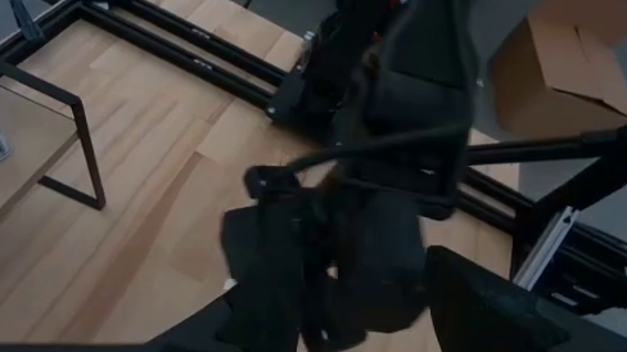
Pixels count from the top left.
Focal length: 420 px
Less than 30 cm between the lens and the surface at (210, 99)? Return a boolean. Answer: false
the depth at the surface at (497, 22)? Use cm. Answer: 274.2 cm.
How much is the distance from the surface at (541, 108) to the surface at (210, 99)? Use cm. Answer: Just about 190.1 cm.
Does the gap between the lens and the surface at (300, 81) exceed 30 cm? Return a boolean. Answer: true
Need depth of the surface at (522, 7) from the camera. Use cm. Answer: 297.4 cm, roughly.
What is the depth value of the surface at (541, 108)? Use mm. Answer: Approximately 2006 mm.
